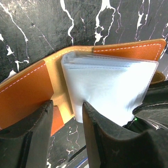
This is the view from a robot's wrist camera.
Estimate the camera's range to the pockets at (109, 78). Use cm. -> 12.3
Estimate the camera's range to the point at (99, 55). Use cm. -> 11.7
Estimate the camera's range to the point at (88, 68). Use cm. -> 11.6
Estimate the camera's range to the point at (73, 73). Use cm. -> 12.1
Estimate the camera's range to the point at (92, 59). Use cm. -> 11.4
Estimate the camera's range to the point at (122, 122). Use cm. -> 16.8
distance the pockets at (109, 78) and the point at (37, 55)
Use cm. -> 5.8
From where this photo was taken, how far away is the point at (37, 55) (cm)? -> 10.9
